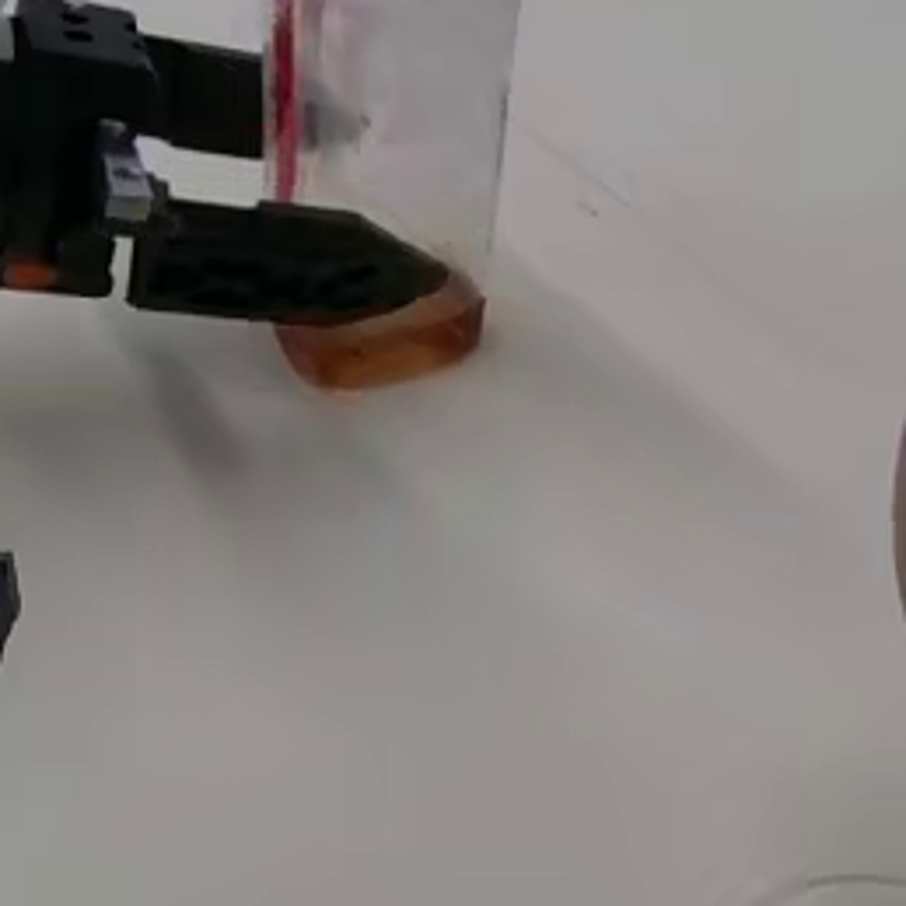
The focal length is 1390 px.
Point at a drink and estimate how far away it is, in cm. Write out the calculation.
Position in the image: (435, 334)
Endpoints: (294, 368), (482, 312)
Apparent span = sqrt((482 - 294)^2 + (368 - 312)^2) = 196 px
Physical span: about 5.6 cm
Distance from the camera = focal length * physical span / apparent span = 1390 * 5.6 / 196 = 39.7 cm
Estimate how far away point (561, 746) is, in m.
0.290
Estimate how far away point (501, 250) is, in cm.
44.9
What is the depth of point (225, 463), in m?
0.359
